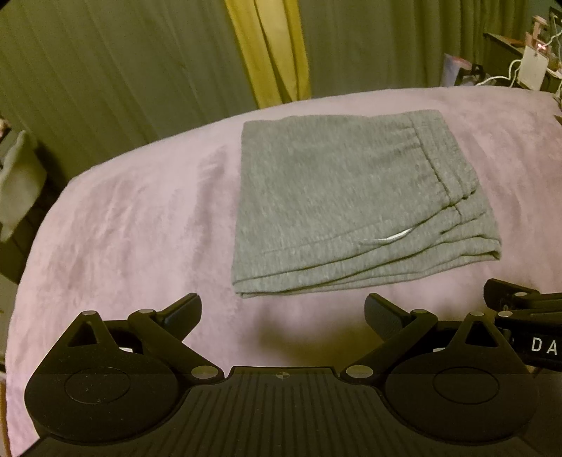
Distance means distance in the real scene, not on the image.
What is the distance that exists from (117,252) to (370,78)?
1263 millimetres

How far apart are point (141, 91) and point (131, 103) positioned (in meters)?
0.087

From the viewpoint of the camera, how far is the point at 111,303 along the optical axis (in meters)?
0.333

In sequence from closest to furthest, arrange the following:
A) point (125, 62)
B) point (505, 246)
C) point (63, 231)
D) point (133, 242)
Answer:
point (505, 246)
point (133, 242)
point (63, 231)
point (125, 62)

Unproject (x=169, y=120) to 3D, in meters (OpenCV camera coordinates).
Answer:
(-0.555, -0.569, 1.146)

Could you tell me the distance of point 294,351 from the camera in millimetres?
262

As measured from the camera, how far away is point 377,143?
0.327 meters

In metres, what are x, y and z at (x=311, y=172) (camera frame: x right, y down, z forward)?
(0.039, -0.080, 0.332)

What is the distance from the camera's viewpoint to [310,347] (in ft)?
0.859

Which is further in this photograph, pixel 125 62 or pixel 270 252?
pixel 125 62

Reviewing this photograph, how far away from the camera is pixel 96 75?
82.2 centimetres

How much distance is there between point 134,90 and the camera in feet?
3.143

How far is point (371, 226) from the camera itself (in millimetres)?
262

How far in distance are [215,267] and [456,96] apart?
2.071 ft

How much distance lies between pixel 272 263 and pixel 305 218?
0.205 ft

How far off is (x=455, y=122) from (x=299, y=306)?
444 mm

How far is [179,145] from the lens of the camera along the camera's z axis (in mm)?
524

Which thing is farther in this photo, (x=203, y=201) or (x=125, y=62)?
(x=125, y=62)

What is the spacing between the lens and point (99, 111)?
983 mm

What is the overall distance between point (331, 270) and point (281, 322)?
0.081 meters

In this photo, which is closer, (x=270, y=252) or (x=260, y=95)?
(x=270, y=252)

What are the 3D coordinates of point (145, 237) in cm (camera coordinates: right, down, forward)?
(-21.8, 0.4, 38.5)

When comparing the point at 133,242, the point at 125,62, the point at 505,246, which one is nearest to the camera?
the point at 505,246
